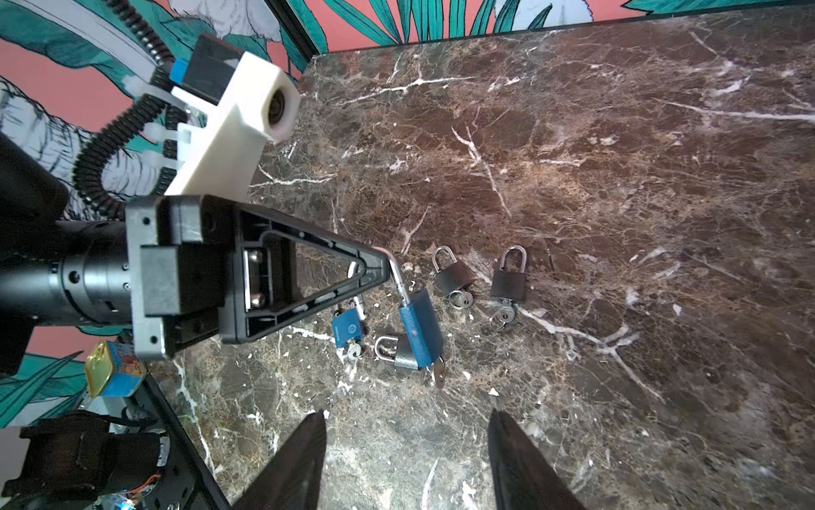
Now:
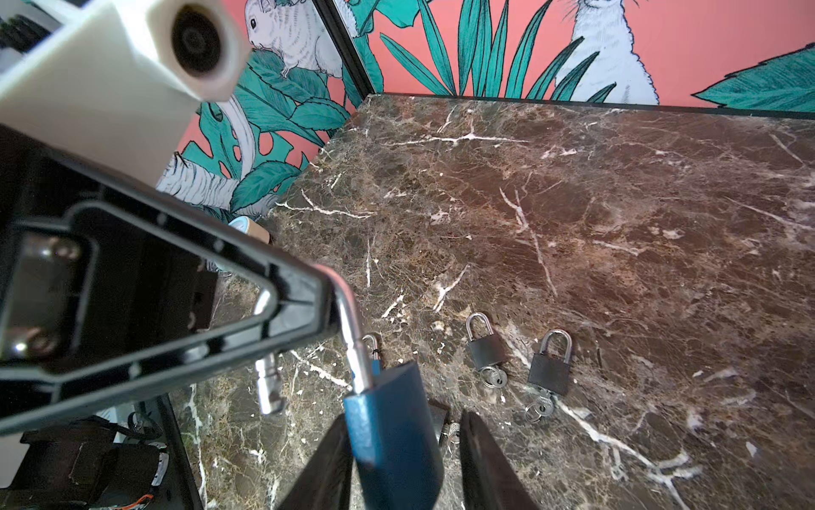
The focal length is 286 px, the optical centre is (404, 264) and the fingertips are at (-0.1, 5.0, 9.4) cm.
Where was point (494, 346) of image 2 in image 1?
[458, 272]
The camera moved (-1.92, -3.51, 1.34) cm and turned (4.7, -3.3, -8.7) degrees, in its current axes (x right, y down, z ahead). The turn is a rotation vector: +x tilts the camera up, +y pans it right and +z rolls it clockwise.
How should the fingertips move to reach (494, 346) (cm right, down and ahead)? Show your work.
Same point in image 1: (458, 272)
Lens distortion: small, but non-square pixels can throw off triangulation
Depth by eye ≈ 29.5 cm
Right of the camera ≈ 9.3 cm
Down from the camera ≈ 7.9 cm
From the fingertips = (right, down, depth) - fingertips = (9.3, 7.9, 29.5) - (-0.1, 5.0, 9.4) = (9.4, 2.9, 20.1) cm
Between the fingers? no
